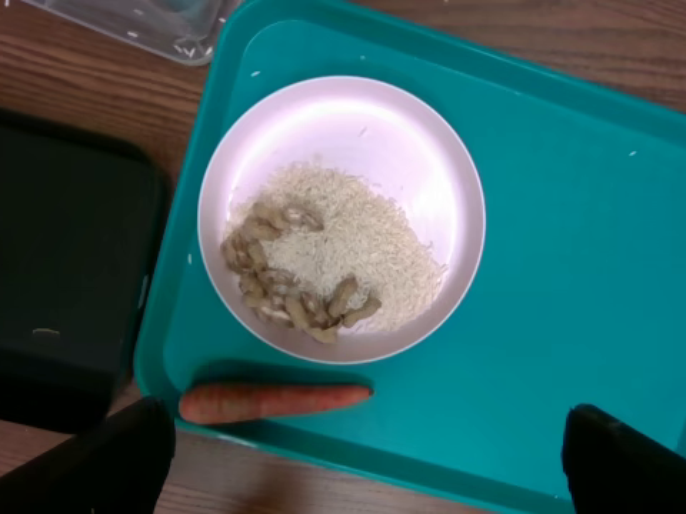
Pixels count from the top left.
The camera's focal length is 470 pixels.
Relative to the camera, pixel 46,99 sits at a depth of 0.320 metres.
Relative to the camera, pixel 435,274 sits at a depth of 0.317 metres.
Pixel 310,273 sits 0.309 metres from the camera.
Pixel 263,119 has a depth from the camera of 0.300 metres.
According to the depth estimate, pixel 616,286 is 0.321 metres from the camera.
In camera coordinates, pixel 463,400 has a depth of 0.329 metres.
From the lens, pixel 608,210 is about 0.317 metres away.
